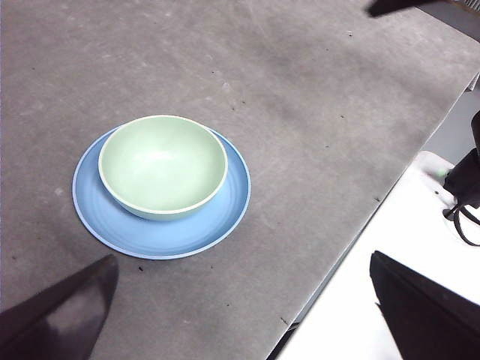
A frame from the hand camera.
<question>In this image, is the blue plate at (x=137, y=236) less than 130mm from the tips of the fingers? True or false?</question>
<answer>False.</answer>
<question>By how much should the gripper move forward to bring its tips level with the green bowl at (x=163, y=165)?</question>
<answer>312mm.</answer>
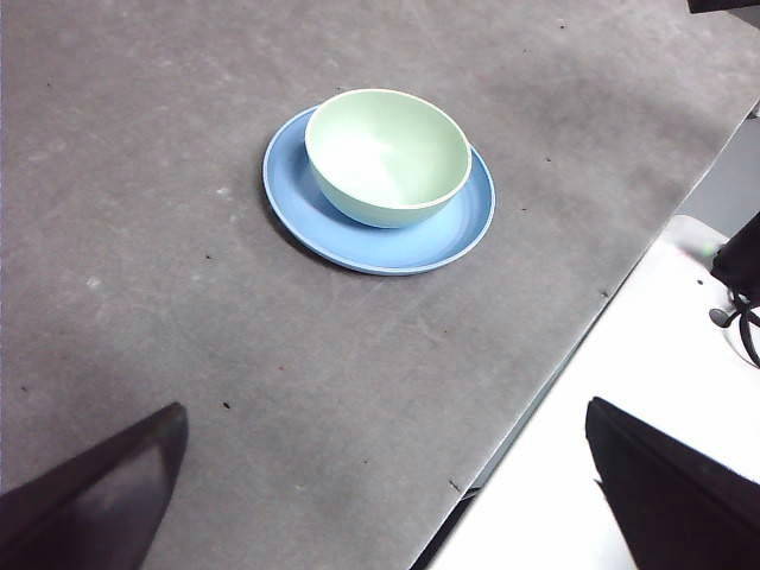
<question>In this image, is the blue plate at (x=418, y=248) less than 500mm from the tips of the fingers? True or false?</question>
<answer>True.</answer>
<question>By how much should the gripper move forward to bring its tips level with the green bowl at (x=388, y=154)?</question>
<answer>405mm.</answer>
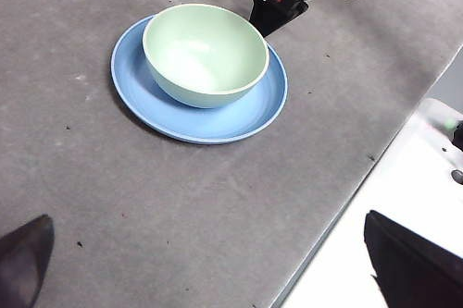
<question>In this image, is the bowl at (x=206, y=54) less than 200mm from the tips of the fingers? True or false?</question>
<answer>False.</answer>
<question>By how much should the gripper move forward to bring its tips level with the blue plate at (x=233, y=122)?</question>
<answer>324mm.</answer>
